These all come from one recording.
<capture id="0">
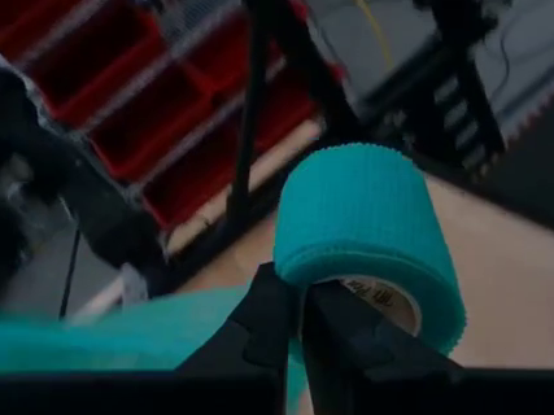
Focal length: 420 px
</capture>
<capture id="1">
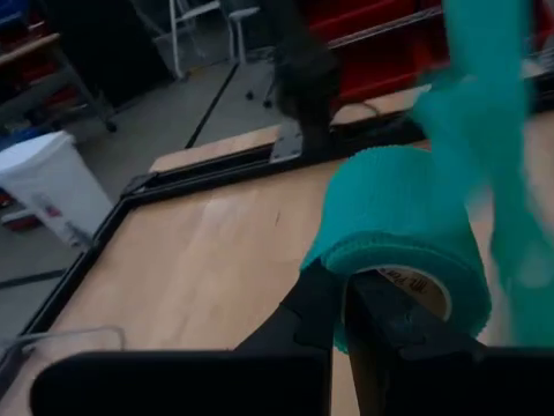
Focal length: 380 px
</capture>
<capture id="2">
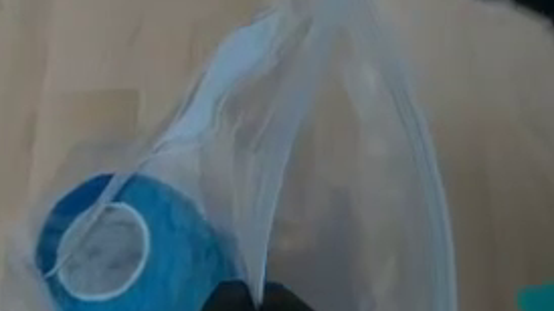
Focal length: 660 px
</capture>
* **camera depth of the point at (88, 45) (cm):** 27.8
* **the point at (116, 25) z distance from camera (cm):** 28.1
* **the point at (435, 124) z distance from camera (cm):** 24.7
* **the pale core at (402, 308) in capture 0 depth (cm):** 9.9
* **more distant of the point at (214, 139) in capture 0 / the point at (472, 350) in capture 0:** point at (214, 139) in capture 0
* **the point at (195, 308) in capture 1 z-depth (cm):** 43.4
